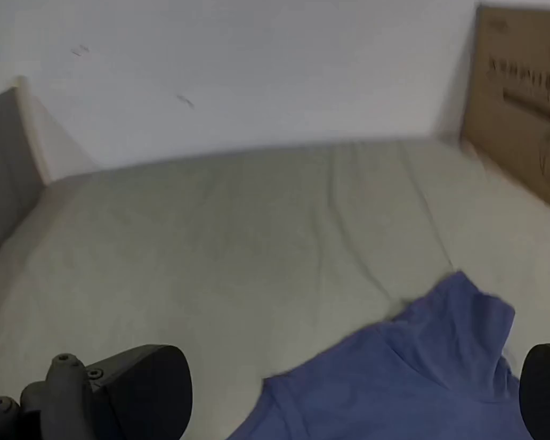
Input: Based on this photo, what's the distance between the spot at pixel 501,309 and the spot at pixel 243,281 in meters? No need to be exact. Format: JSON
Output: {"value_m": 0.38}
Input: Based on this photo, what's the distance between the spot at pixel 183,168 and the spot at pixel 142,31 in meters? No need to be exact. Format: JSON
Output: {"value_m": 0.41}
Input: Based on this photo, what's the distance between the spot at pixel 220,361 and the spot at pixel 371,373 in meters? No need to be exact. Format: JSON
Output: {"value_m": 0.18}
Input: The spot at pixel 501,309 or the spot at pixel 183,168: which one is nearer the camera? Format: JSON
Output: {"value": "spot at pixel 501,309"}
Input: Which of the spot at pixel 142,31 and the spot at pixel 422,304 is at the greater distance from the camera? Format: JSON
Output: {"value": "spot at pixel 142,31"}
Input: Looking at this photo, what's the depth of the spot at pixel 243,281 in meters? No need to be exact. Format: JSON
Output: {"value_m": 0.46}
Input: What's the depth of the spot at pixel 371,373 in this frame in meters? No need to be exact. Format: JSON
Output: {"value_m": 0.31}
